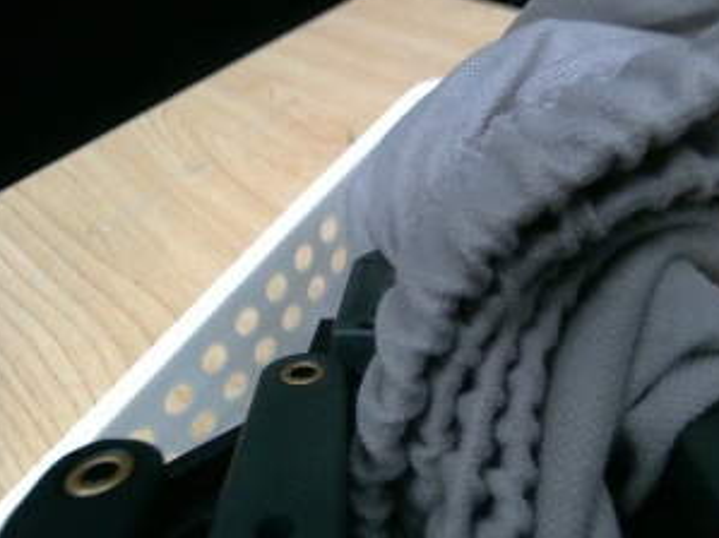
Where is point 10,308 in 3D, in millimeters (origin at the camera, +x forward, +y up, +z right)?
(264, -19, -164)

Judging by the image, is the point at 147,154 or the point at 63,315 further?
the point at 147,154

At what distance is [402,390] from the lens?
60 millimetres

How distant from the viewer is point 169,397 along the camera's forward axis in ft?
0.466

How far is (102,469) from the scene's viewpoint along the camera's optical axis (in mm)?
64

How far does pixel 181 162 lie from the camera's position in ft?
1.068

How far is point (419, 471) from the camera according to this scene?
0.204 feet

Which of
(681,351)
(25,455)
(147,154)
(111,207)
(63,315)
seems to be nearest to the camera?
(681,351)

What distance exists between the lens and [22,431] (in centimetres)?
21.9

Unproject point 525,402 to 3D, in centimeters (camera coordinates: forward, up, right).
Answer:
(5.9, -1.6, 1.9)

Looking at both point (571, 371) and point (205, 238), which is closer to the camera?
point (571, 371)

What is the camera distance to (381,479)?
0.208ft

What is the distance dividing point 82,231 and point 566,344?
0.956ft

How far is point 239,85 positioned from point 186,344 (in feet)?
0.931

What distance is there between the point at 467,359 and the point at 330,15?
1.444 ft

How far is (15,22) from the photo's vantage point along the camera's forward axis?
701 mm

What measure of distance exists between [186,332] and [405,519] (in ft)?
0.308

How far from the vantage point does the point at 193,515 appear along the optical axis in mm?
69

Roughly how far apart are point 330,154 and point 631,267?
263mm

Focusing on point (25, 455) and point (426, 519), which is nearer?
point (426, 519)

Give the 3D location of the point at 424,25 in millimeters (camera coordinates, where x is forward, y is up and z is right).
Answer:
(407, 192, 52)

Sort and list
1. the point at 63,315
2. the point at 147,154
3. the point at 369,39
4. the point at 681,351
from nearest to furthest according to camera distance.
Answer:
1. the point at 681,351
2. the point at 63,315
3. the point at 147,154
4. the point at 369,39

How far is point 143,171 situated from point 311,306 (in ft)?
0.636
